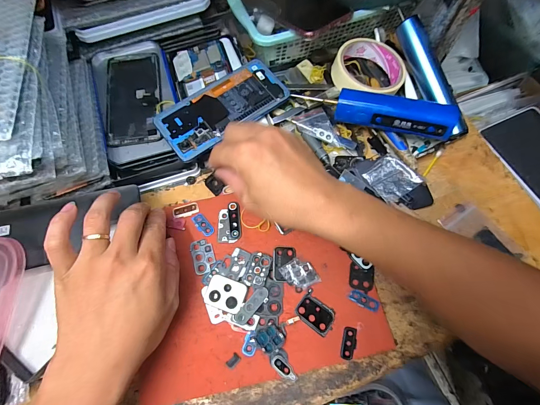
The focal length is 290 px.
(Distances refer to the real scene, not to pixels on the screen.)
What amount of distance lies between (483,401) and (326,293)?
75.5 cm

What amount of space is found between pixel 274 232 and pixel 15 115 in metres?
0.255

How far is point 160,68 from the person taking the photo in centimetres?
37.6

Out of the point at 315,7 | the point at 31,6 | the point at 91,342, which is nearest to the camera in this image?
the point at 91,342

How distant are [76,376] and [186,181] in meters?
0.216

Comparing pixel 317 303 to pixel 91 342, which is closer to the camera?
pixel 91 342

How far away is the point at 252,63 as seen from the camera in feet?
1.187

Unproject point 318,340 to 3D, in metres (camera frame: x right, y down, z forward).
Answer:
(0.049, 0.138, 0.287)

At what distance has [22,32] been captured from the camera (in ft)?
0.842

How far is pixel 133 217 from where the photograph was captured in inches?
10.29

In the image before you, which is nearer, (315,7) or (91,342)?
(91,342)

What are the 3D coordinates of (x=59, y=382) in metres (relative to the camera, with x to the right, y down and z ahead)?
(-0.149, 0.128, 0.204)

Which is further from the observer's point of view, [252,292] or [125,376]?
[252,292]

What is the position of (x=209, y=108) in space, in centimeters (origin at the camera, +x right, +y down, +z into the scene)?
(-7.1, -11.1, 34.0)

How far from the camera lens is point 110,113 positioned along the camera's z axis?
35.3cm

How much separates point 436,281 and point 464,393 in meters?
0.791

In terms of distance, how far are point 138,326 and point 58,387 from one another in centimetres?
6.0

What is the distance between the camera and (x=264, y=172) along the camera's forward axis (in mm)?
240

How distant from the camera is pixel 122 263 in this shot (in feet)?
0.773

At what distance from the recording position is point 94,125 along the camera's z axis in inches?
13.11

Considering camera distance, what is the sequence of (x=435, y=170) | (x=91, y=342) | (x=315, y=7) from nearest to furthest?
(x=91, y=342) → (x=435, y=170) → (x=315, y=7)

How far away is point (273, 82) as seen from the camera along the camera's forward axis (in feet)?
1.169

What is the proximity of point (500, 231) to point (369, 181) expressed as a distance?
15.1 centimetres
